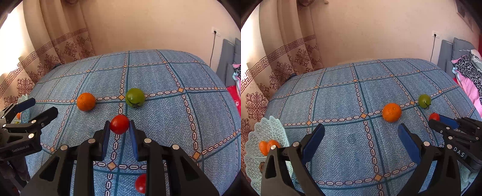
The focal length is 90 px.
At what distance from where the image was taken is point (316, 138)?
0.086 metres

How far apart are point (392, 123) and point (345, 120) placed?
0.097 m

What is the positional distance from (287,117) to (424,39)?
144.5cm

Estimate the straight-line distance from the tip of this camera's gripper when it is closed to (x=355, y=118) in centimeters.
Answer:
6.3

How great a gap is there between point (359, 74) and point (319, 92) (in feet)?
0.488

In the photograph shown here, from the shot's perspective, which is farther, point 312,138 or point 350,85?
point 350,85

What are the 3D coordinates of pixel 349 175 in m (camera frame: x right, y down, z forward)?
(-0.018, 0.124, 0.112)

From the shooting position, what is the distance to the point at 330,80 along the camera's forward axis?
29.5cm

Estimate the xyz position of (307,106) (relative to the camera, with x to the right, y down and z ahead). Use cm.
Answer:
(-14.2, 1.9, 21.8)

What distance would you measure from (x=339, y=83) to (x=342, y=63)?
797 millimetres

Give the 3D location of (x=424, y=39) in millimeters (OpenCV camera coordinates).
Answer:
(833, -769, 791)

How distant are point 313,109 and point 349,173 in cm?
16.5

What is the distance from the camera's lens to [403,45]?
0.876 meters

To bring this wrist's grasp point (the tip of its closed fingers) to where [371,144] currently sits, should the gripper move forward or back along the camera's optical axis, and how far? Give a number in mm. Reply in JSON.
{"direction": "forward", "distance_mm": 20}

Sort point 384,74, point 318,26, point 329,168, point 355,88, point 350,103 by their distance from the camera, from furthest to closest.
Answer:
1. point 318,26
2. point 384,74
3. point 355,88
4. point 350,103
5. point 329,168

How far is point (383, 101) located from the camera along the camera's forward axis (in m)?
0.216

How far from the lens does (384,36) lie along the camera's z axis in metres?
0.809

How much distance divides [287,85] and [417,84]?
19.76 inches

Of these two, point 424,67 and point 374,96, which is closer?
point 374,96

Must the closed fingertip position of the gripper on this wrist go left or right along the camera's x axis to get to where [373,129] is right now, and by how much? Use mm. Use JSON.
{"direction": "right", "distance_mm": 26}

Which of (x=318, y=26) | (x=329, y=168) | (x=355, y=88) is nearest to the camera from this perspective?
(x=329, y=168)

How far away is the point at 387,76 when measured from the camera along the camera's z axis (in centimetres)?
29.7

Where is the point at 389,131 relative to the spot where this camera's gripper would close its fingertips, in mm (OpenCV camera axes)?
(56, 28, 36)

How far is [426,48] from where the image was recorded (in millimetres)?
881

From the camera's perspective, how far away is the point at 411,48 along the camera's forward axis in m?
0.895

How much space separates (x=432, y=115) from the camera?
0.139 meters

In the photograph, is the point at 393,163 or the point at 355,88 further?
the point at 355,88
